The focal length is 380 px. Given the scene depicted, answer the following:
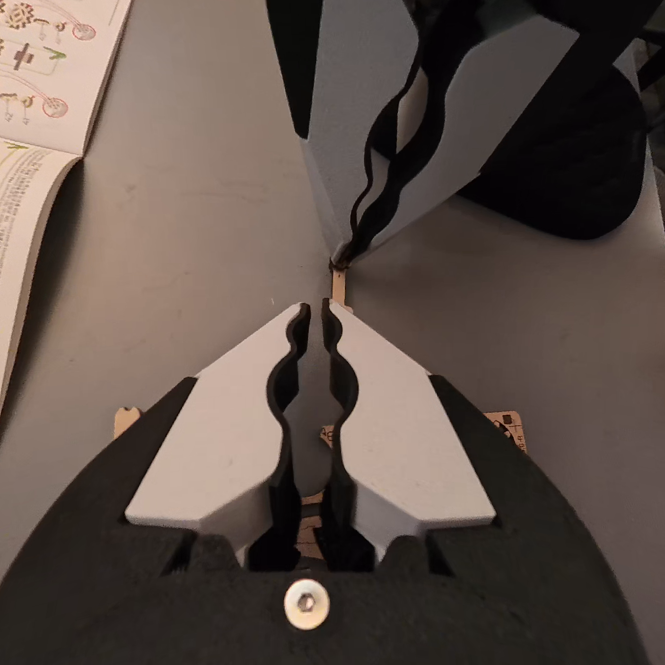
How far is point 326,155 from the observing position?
0.396ft

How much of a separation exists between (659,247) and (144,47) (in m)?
0.314

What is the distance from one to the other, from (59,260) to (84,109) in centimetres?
7.3

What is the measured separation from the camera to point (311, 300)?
7.06 inches

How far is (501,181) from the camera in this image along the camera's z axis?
0.676ft

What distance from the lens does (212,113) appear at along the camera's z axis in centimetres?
19.0

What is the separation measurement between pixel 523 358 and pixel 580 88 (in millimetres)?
127

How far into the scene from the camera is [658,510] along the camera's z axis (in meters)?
0.197

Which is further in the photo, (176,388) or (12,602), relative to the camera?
(176,388)

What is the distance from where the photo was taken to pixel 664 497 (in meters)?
0.200

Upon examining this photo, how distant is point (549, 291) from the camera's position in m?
0.215

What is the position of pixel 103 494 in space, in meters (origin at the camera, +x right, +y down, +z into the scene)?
(-0.041, 0.029, 0.066)

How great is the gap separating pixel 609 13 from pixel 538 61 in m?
0.015

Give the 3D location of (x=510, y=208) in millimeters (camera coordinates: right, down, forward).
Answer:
(97, -68, 215)

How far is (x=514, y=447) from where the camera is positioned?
7.8cm

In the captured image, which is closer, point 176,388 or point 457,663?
point 457,663

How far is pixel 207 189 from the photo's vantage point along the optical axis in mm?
180

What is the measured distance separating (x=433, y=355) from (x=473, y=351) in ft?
0.074

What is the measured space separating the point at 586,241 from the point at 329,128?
189 mm

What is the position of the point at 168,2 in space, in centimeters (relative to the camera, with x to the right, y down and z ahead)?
(-8.7, -17.3, 19.9)
